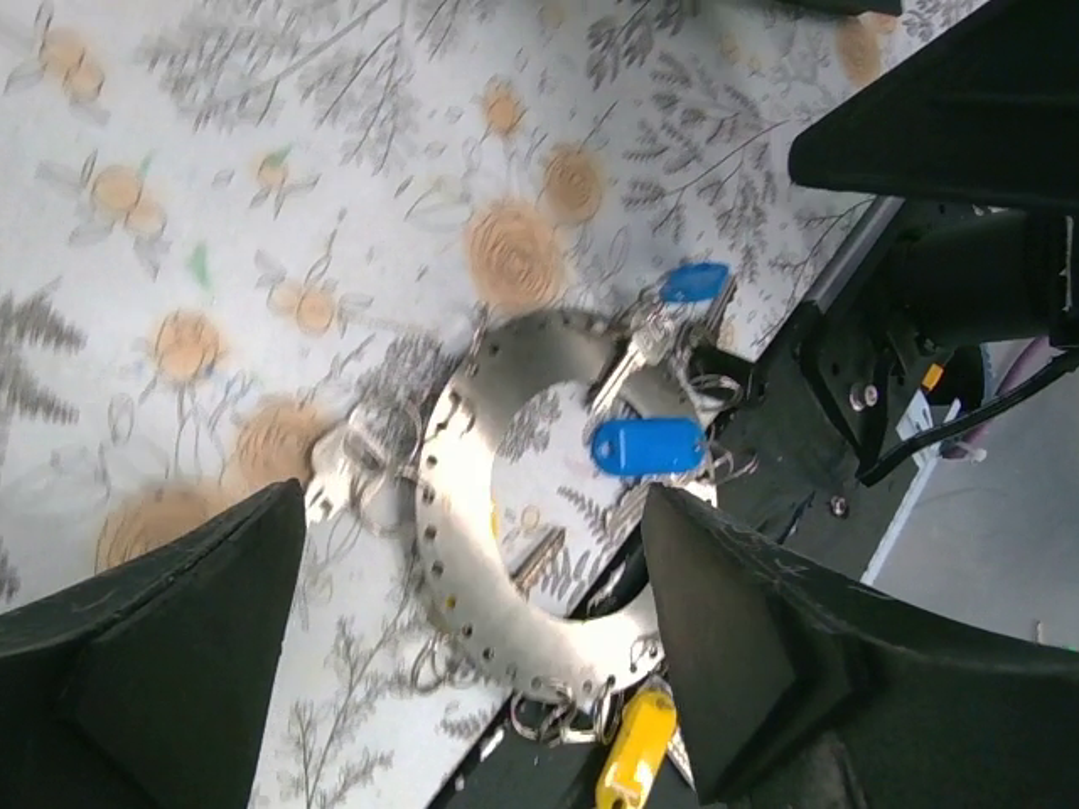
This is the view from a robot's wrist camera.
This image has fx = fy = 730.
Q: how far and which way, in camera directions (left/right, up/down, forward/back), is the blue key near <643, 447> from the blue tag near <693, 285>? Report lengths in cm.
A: left by 2, down by 6, back by 0
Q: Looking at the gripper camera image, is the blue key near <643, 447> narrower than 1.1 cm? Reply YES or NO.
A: NO.
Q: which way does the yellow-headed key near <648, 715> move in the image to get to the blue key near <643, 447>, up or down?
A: up
